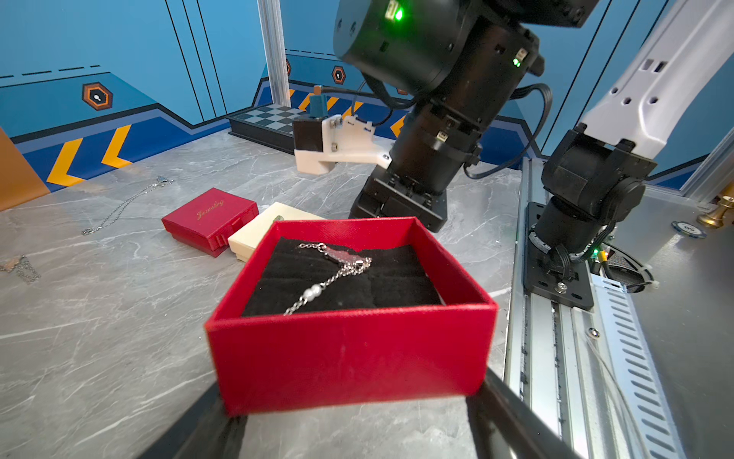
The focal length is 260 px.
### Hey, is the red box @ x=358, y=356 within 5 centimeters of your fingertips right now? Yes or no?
yes

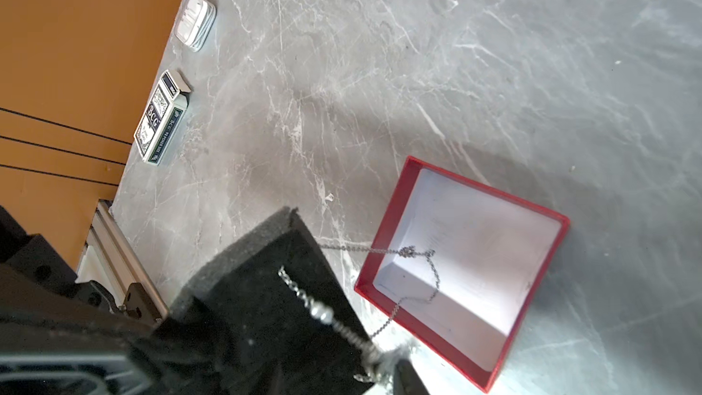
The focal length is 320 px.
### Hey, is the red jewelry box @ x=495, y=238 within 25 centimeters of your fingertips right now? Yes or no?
yes

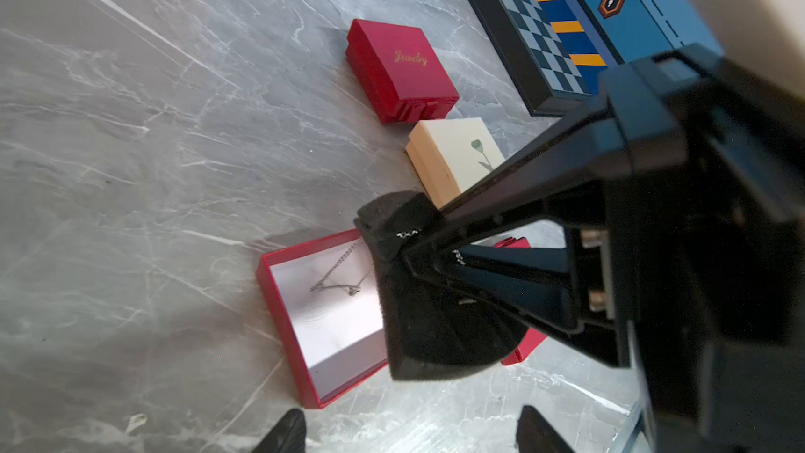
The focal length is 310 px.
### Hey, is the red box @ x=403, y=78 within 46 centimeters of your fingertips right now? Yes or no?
yes

